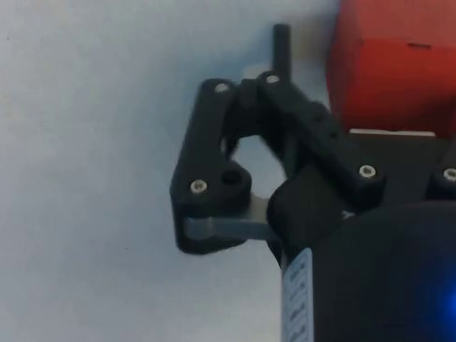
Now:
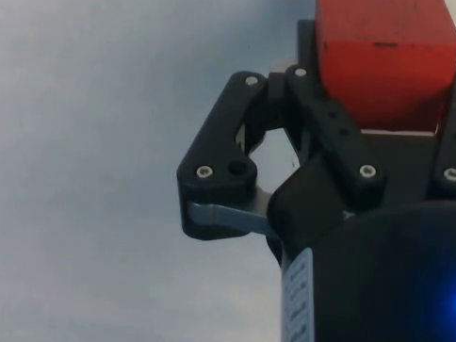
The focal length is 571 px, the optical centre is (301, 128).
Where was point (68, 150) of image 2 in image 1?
[44, 212]
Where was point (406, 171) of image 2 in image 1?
moved
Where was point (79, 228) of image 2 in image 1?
[62, 290]
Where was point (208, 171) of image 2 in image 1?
moved
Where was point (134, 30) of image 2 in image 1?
[112, 85]
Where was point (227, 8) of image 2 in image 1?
[220, 59]
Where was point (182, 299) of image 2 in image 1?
out of view
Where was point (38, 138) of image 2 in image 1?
[9, 200]
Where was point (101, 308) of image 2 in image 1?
out of view
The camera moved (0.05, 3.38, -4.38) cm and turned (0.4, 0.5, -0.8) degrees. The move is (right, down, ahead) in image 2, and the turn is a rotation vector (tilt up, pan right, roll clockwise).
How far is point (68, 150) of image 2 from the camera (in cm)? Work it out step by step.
In image 1: (44, 212)
Lens distortion: small
Corrected for the turn = (44, 212) rotated by (-0.4, -0.5, 0.8) degrees = (37, 213)
Shift in y = 213 - 150 = 63 px
Pixels from centre = 213 - 128 = 85 px
Depth = (focal length * move down - pixels from centre * move ahead) / shift = (571 * 3.38 - 85 * (-4.38)) / 63 = (1929.98 - (-372.3)) / 63 = 2302.28 / 63 = 36.5 cm
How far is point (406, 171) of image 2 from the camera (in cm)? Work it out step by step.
In image 1: it moved, so can't triangulate
Depth: about 14.4 cm
